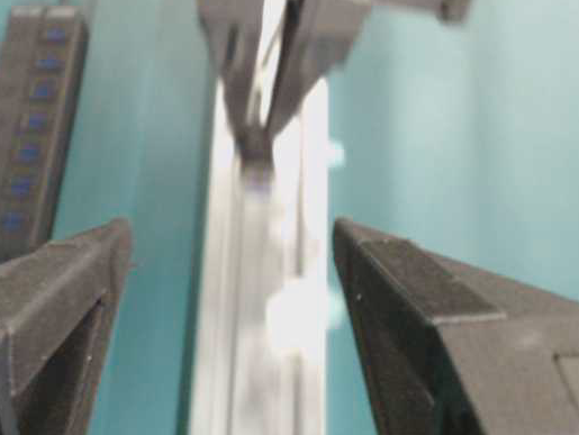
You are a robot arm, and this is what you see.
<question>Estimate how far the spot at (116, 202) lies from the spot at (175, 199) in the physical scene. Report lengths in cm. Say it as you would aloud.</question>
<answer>three centimetres</answer>
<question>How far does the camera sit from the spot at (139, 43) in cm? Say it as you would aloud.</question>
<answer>forty-four centimetres</answer>
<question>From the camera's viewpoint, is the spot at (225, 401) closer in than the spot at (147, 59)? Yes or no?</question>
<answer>yes</answer>
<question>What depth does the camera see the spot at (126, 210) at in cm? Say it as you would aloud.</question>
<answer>thirty-nine centimetres</answer>
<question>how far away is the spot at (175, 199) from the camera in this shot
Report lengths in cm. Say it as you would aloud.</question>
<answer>forty centimetres</answer>
